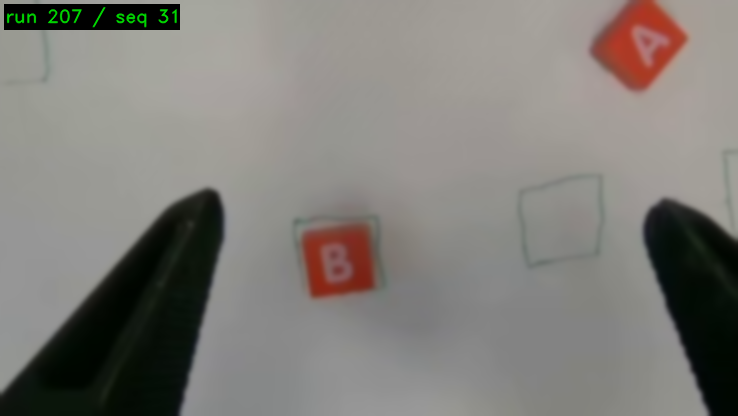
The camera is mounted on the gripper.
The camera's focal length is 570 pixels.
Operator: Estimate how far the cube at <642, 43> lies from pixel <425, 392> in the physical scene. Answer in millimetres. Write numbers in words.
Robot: One hundred ninety-five millimetres
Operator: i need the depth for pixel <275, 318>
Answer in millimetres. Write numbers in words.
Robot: Two hundred seventy-five millimetres
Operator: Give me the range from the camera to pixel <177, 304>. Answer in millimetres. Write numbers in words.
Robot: Ninety-eight millimetres
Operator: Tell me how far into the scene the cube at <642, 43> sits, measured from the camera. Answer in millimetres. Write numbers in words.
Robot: Two hundred fifty-three millimetres
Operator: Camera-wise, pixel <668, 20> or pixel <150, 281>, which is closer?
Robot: Pixel <150, 281>
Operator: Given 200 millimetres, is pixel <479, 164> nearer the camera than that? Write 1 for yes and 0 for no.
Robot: 0
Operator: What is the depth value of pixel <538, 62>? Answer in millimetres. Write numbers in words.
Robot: Two hundred sixty-seven millimetres
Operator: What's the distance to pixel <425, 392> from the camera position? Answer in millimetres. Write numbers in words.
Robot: Two hundred eighty-six millimetres
